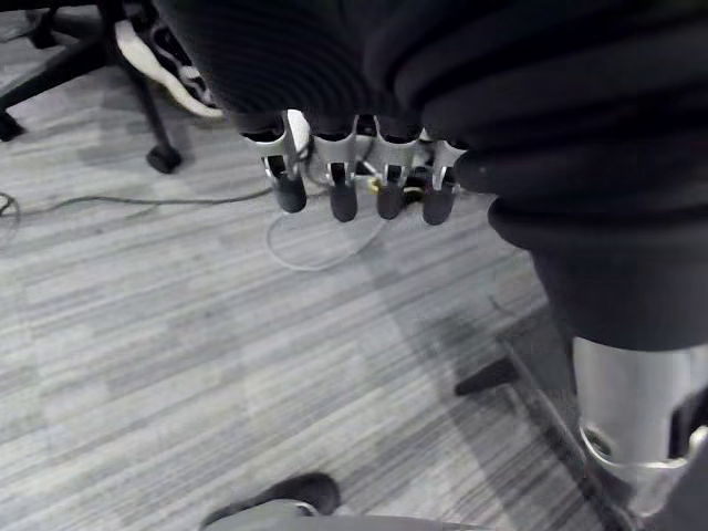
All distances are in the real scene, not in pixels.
Between point (644,480) and point (132,44), the distance is 86.5 centimeters.
The camera's distance to point (644,480) comes out to 9.0 centimeters.
The straight-line distance between point (667,405) and point (189,124) is 96.6 centimeters.
From where the picture was taken, point (667,405) is about 7.6 centimeters away.
Of point (189,124) and point (132,44), the camera is farther from point (189,124).
From the viewpoint of this photo, point (97,431) is 50.7 centimeters away.
Point (604,358) sits 7.7 centimeters from the camera.
The estimated distance from point (604,358) to point (97,431) is 66.5 centimeters.
